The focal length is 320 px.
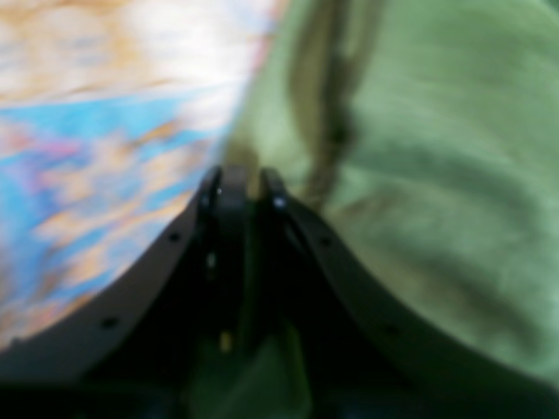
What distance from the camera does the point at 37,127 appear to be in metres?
0.100

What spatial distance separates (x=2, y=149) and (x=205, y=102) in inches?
2.80

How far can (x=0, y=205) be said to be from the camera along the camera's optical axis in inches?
3.98

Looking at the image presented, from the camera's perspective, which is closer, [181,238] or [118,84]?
[181,238]

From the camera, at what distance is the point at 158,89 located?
0.345 feet

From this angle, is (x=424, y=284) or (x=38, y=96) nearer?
(x=38, y=96)

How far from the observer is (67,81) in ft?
0.326

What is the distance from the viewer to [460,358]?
0.054 meters

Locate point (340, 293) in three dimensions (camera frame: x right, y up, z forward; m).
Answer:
(0.012, -0.017, 0.067)

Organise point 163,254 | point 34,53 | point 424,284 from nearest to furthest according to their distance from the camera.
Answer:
point 163,254
point 34,53
point 424,284

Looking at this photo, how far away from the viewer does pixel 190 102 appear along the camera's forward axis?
0.108 metres

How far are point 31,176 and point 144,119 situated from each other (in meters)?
0.044

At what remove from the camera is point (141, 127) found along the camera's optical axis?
0.348ft

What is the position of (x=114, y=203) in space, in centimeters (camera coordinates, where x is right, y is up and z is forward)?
(-5.9, 0.2, 10.8)

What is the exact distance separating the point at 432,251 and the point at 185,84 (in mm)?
108

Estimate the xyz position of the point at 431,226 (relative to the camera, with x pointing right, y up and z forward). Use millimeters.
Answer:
(56, -6, 126)

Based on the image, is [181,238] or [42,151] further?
[42,151]

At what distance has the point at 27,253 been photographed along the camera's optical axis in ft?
0.346

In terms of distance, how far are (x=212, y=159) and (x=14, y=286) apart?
8.6cm

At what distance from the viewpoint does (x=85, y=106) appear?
0.333 feet

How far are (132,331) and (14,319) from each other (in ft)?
0.308

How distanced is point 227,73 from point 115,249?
0.074 meters

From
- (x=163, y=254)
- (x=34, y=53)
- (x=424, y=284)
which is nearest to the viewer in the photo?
(x=163, y=254)
